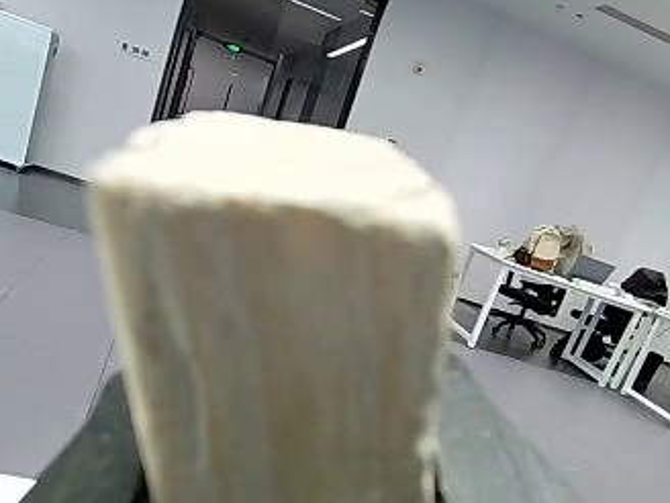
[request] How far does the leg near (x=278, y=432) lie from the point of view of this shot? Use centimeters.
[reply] 5.5 cm.
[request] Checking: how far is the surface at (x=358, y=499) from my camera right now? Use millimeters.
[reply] 56 mm.
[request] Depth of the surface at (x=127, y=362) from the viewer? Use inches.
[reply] 2.1 in.
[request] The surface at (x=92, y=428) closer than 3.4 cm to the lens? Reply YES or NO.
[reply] NO.
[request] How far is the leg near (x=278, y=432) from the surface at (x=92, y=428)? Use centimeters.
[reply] 2.4 cm.
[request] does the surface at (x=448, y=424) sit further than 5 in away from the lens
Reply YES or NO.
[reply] NO.
